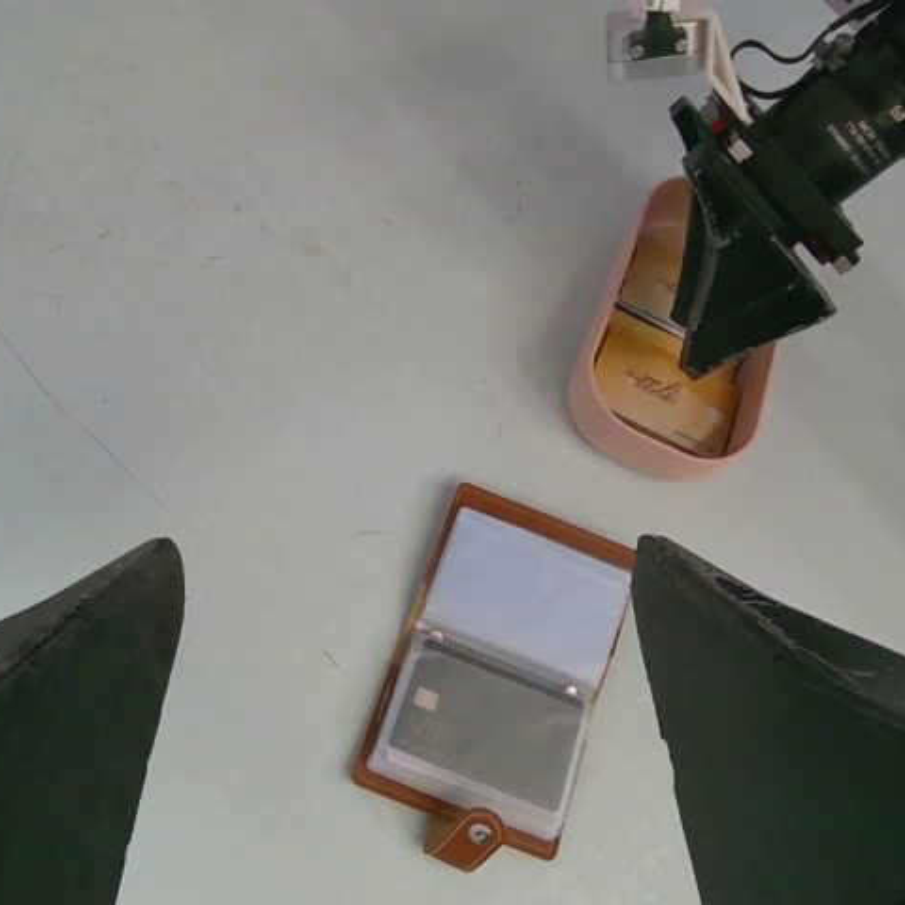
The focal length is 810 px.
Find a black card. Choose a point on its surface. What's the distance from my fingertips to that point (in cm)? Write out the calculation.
Where the fingertips would meet: pixel (406, 552), depth: about 14.9 cm
Black card: pixel (485, 724), depth: about 38.3 cm
Ahead = object depth - fingertip depth = 38.3 - 14.9 = 23.4 cm
Right of the fingertips: about 3.5 cm
Down from the fingertips: about 11.0 cm
Distance = sqrt(ahead^2 + right^2 + down^2) = sqrt(23.4^2 + 3.5^2 + 11.0^2) = 26.1 cm
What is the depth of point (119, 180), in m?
0.470
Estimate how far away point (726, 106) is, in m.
0.361
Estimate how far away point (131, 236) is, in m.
0.458
